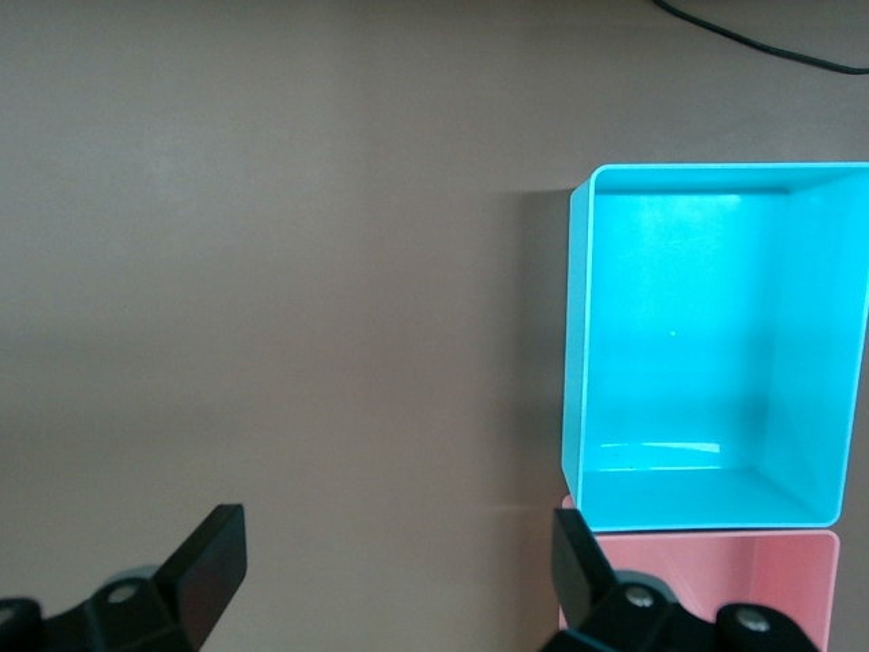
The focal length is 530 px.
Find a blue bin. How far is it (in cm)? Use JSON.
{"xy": [716, 277], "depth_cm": 53.0}
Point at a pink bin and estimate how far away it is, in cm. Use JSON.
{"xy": [782, 569], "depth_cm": 54.6}
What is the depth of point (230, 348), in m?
0.538
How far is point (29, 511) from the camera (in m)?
0.569
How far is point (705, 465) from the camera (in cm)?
56.7
